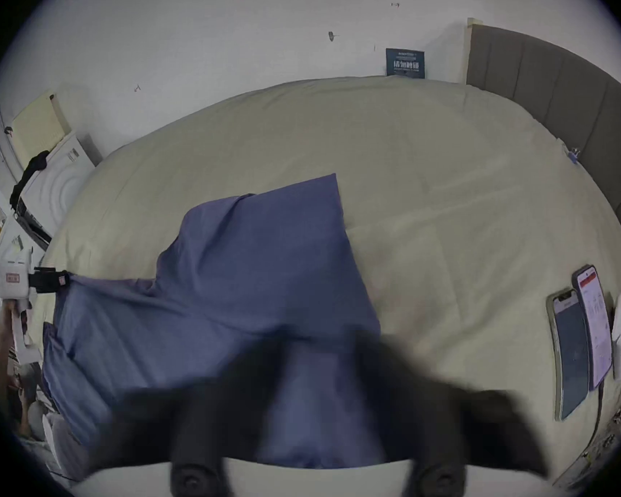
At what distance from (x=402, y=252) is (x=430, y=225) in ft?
0.134

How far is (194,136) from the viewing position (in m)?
0.371

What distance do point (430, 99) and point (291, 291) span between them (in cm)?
42.9

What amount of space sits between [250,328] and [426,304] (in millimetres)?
135

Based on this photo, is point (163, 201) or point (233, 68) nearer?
point (163, 201)

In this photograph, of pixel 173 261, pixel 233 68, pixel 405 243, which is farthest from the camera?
pixel 233 68

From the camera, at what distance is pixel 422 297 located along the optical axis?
0.142 meters

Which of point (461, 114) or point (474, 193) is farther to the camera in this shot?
point (461, 114)

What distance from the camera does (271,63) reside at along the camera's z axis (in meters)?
0.597

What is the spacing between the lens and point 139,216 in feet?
0.857

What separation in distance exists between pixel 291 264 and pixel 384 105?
0.326 m

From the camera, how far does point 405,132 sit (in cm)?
23.7

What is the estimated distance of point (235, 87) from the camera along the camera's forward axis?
67.2cm

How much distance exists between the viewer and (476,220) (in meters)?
0.157

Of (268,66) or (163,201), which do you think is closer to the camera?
(163,201)

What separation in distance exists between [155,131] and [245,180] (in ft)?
2.203

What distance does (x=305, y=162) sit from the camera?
0.779 feet

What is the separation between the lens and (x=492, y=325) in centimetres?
11.5

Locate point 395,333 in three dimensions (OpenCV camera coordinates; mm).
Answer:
(61, 63, 135)

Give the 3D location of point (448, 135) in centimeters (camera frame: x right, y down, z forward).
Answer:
(19.8, -16.1, 22.1)

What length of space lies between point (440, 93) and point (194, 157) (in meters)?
0.521

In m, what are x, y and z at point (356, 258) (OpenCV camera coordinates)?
(0.037, 0.009, 0.165)

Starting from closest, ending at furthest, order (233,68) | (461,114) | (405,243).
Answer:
(405,243), (461,114), (233,68)
